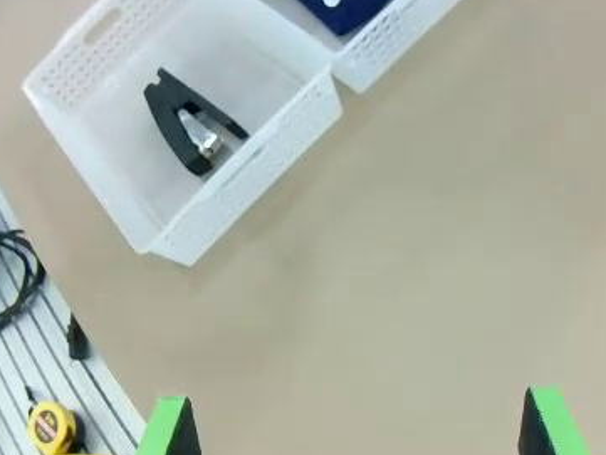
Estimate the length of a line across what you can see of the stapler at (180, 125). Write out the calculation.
True size ≈ 5.5 cm
Endpoints: (166, 140), (207, 99)
Apparent size = √((207 - 166)² + (140 - 99)²) = 58 px
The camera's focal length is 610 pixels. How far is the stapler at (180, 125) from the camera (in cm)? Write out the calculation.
Distance from the camera = focal length × true size / apparent size = 610 × 5.5 / 58 = 57.8 cm
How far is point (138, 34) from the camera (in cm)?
62.2
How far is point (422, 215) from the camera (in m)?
0.476
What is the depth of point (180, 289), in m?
0.514
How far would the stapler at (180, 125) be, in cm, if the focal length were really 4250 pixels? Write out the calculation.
Distance from the camera = focal length × true size / apparent size = 4250 × 5.5 / 58 = 403.0 cm
